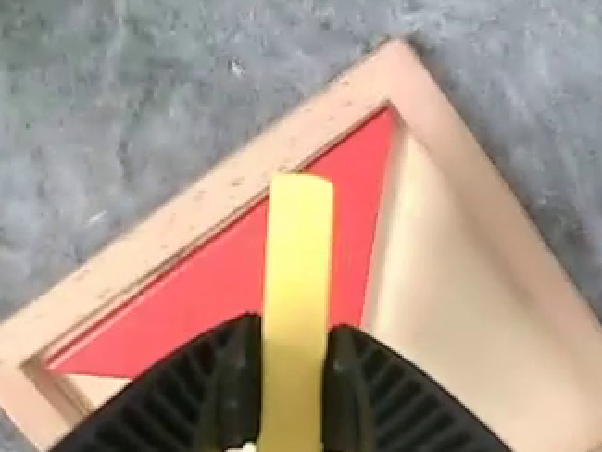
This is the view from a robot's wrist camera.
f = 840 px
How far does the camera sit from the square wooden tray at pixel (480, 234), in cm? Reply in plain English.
The depth of the square wooden tray at pixel (480, 234) is 19.7 centimeters.
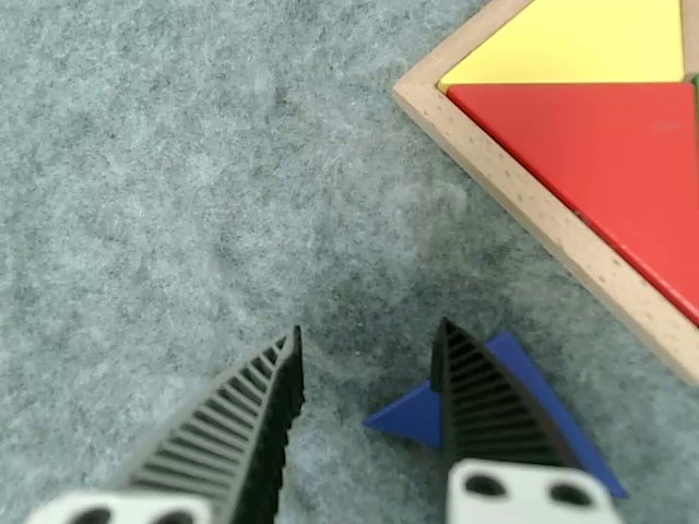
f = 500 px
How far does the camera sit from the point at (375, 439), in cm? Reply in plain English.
The depth of the point at (375, 439) is 13.9 centimeters.
